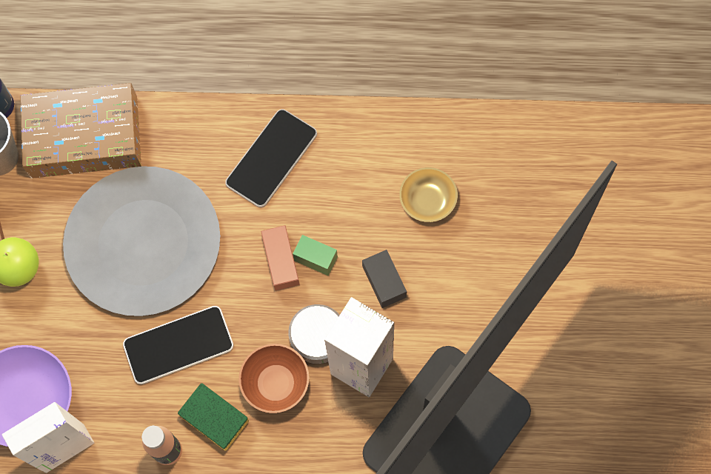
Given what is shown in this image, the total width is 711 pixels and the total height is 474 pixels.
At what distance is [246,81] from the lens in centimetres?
297.2

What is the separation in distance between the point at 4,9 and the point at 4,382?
1408 millimetres

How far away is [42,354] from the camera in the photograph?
1.89m

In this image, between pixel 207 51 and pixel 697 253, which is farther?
pixel 207 51

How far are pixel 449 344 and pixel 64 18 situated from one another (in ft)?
5.11

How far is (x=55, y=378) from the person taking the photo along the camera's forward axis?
1.90m

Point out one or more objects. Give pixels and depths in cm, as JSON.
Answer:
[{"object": "block", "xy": [280, 258], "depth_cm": 192.8}, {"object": "can", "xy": [312, 332], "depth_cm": 188.6}]

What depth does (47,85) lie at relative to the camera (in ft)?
9.77

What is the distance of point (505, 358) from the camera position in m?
1.90

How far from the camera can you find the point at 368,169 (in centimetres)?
200.2

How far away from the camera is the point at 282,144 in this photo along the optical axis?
2010 millimetres

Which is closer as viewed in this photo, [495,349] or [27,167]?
[495,349]

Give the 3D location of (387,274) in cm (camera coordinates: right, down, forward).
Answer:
(4.8, 5.6, 191.2)

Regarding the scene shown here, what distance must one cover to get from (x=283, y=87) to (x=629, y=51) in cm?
81.6

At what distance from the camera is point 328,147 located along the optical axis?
6.612ft

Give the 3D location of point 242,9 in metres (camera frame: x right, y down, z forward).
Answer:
(-0.269, -0.543, 3.031)

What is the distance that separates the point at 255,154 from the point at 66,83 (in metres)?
1.13

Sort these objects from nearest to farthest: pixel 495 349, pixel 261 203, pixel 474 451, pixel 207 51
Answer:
1. pixel 495 349
2. pixel 474 451
3. pixel 261 203
4. pixel 207 51
